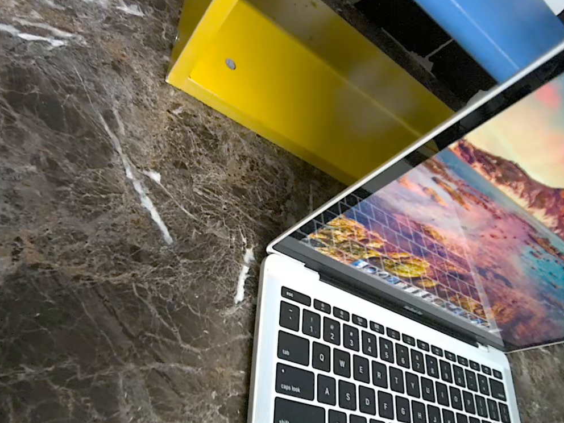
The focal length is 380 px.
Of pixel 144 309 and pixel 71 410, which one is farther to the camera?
pixel 144 309

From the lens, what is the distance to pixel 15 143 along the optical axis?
18.2 centimetres

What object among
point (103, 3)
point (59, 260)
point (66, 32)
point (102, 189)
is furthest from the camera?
point (103, 3)

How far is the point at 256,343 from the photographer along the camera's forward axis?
0.745 feet

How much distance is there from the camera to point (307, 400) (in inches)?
9.18

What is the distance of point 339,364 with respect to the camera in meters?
0.26

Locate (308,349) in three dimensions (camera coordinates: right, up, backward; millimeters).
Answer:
(15, -84, -247)

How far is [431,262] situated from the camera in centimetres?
27.3

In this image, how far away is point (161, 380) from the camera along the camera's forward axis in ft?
0.61

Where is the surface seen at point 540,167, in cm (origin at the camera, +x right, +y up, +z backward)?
(11.6, 1.8, -19.6)

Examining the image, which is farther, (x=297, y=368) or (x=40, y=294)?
(x=297, y=368)

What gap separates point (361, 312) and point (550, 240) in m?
0.12

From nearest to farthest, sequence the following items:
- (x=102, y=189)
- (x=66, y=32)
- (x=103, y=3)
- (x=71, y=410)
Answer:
1. (x=71, y=410)
2. (x=102, y=189)
3. (x=66, y=32)
4. (x=103, y=3)

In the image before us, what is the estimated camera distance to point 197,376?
7.85 inches

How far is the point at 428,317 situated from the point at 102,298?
0.27 metres

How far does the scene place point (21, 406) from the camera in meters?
0.14

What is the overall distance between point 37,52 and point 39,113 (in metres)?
0.04

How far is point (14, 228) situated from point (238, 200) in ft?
0.46

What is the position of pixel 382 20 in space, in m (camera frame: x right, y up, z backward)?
(0.127, 0.234, -0.549)

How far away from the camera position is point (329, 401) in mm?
242

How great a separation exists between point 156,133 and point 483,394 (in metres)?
0.35

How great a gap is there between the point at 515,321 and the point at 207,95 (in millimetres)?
302
